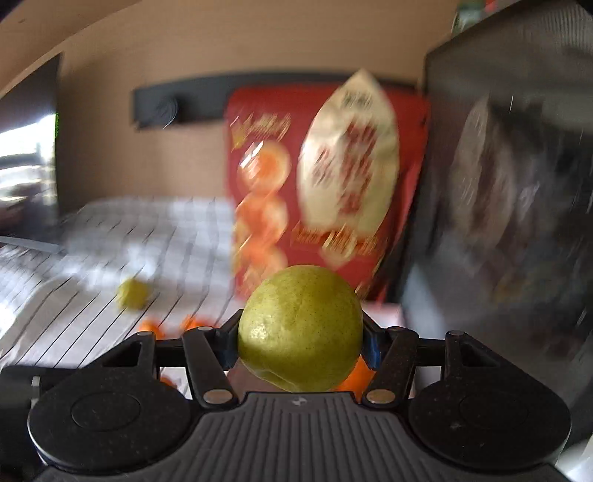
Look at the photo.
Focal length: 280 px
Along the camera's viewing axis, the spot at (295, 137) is 330 mm out.
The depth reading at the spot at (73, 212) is 495 mm.
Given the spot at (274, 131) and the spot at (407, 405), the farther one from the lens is the spot at (274, 131).
